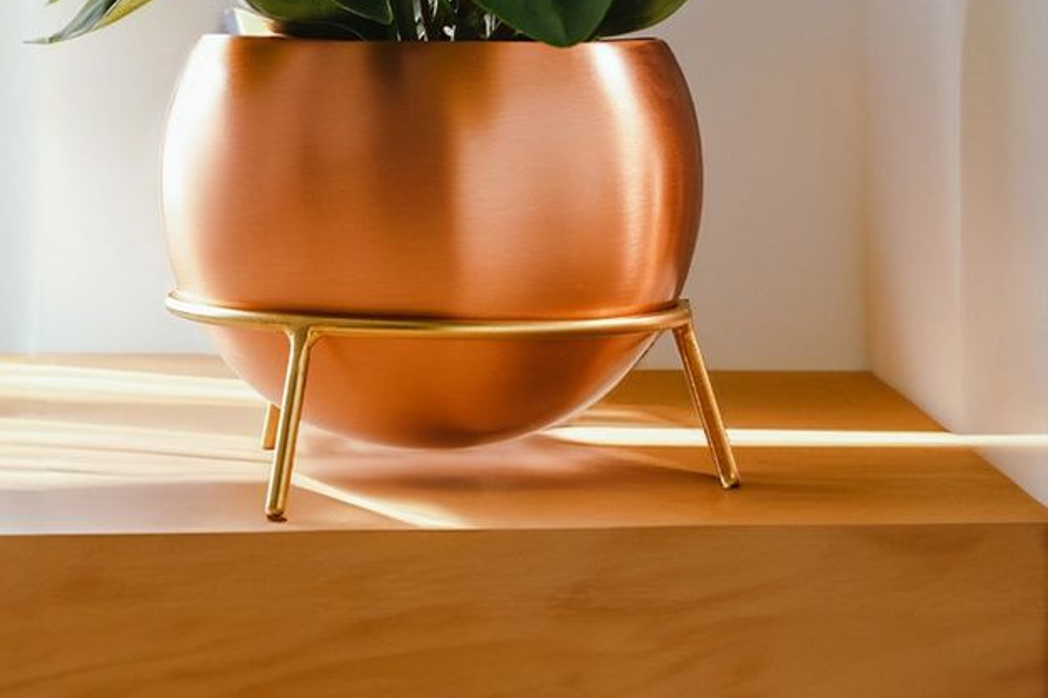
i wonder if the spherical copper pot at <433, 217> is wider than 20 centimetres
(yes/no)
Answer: no
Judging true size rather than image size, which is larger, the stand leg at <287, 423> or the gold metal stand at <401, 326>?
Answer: the gold metal stand
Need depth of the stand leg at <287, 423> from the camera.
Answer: 77 centimetres
